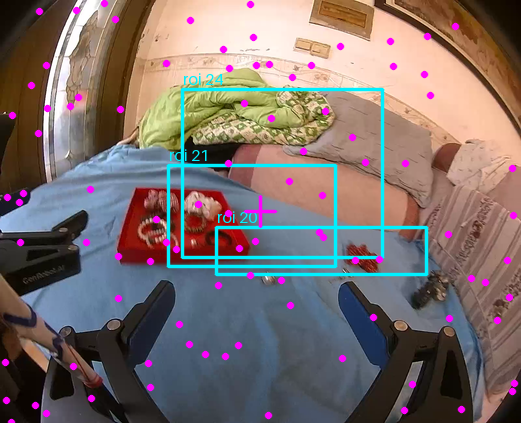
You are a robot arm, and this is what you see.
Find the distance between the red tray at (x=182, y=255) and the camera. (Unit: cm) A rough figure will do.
Somewhere near 31 centimeters.
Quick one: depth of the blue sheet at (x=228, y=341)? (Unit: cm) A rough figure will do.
That's 22 centimeters.
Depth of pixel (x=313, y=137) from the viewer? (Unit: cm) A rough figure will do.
66 centimeters from the camera.
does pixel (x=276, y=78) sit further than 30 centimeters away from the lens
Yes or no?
yes
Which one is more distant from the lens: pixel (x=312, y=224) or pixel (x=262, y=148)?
Farther: pixel (x=262, y=148)
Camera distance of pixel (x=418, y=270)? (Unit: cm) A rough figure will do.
47 centimeters or so.
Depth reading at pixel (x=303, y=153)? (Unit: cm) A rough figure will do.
The depth is 68 centimeters.
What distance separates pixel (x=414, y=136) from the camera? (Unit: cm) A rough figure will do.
Maybe 62 centimeters.
